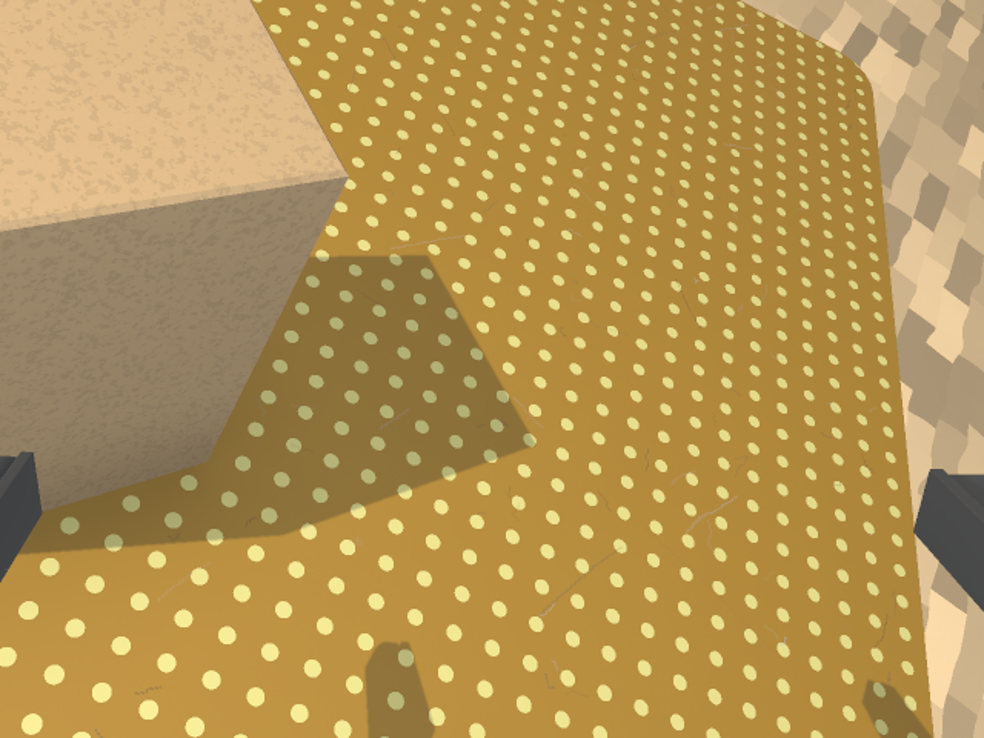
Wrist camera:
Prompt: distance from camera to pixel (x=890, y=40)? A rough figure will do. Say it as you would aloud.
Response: Four hundred forty-five millimetres.

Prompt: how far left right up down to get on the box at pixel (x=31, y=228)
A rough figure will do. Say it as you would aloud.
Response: Fifty-four millimetres left and twenty-two millimetres up.

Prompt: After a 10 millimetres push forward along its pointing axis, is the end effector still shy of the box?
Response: Yes.

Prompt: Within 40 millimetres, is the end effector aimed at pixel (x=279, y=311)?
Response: Yes.

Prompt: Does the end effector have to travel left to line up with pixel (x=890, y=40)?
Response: No.

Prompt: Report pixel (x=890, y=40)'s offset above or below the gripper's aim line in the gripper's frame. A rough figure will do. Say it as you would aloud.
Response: Thirteen millimetres up.

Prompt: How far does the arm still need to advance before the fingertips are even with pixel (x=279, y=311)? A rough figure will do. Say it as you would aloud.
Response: Seventy millimetres.

